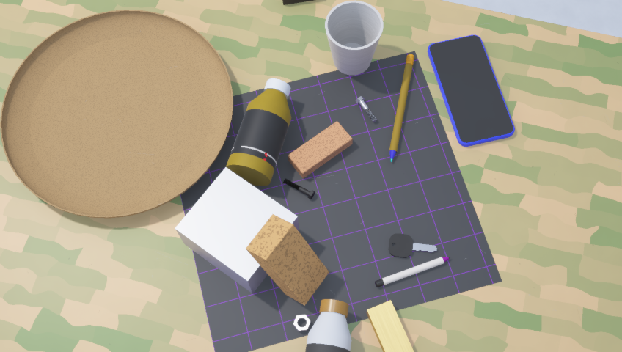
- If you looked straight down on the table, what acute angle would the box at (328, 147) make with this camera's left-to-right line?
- Approximately 37 deg.
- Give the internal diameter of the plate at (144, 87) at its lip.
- Approximately 28 centimetres.
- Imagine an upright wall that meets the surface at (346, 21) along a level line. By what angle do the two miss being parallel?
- Approximately 8 deg.
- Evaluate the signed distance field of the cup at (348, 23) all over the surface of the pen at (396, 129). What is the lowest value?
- Approximately 4 centimetres.
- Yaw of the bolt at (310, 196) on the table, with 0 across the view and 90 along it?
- Approximately 30 deg.
